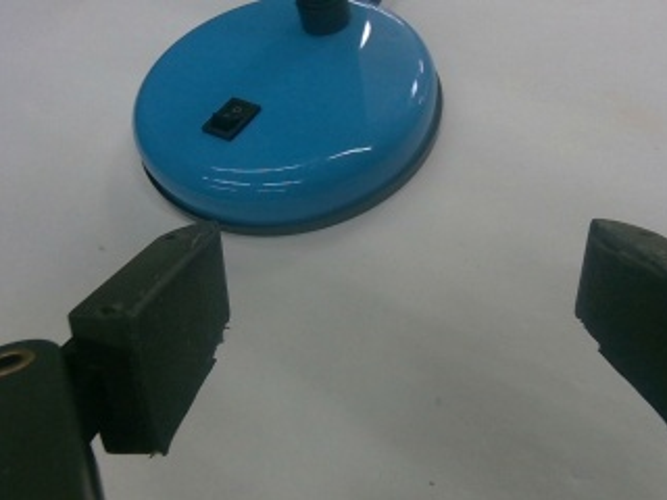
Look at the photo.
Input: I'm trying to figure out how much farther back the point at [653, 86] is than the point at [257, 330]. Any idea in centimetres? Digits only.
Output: 3.2
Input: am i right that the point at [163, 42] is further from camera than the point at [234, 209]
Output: yes
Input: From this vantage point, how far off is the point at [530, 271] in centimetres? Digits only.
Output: 16.0
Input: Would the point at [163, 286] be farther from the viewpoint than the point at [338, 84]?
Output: no
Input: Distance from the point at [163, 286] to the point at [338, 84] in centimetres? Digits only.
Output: 14.5
